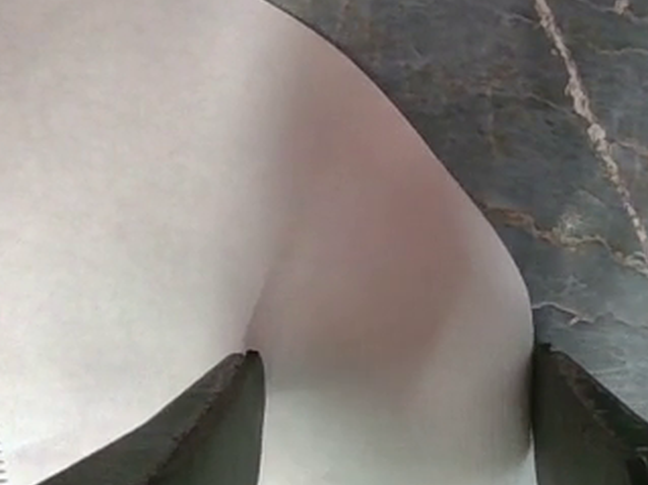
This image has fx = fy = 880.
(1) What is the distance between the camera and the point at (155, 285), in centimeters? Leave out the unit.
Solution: 15.0
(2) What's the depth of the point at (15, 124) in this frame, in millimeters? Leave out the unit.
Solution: 143
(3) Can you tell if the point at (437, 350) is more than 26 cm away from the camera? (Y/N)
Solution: N.
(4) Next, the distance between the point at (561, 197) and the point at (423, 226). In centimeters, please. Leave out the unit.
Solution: 2.3
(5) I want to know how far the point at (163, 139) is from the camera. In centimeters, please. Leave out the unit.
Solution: 14.2
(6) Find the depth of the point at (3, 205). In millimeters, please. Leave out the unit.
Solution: 147
